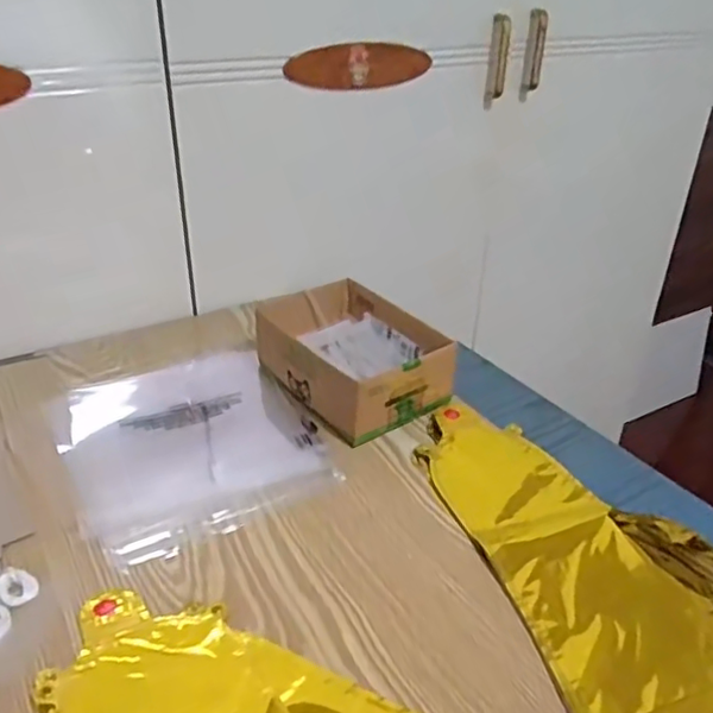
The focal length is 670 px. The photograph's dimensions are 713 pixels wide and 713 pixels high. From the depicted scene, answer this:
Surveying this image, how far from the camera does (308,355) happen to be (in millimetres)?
640

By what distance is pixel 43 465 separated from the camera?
0.59 meters

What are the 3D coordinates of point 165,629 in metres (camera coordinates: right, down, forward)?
(-0.125, 0.179, 0.443)

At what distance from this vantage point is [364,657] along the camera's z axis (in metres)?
0.43

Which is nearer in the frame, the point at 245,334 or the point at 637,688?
the point at 637,688

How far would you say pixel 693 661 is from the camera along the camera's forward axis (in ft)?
1.39

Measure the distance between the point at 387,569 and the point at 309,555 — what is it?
60 mm

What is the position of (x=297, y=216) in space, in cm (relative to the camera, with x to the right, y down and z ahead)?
(-7.8, -18.5, 89.3)

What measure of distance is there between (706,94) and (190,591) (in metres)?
1.20

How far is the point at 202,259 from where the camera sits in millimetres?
824

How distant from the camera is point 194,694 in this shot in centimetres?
40.2

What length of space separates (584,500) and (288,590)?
0.806 feet

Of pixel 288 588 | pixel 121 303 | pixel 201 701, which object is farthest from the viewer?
pixel 121 303

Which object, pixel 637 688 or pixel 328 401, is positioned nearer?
pixel 637 688

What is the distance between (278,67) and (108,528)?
1.773 feet

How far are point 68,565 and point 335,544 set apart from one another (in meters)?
0.20

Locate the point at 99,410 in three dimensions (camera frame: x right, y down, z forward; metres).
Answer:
(-0.242, 0.051, 0.636)

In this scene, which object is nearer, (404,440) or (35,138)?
(404,440)

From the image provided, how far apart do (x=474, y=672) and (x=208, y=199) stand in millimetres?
594

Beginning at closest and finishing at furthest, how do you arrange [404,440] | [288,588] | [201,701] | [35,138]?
1. [201,701]
2. [288,588]
3. [404,440]
4. [35,138]

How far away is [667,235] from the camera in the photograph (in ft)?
4.42

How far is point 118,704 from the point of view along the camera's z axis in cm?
39.8

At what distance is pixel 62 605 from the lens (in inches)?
18.14
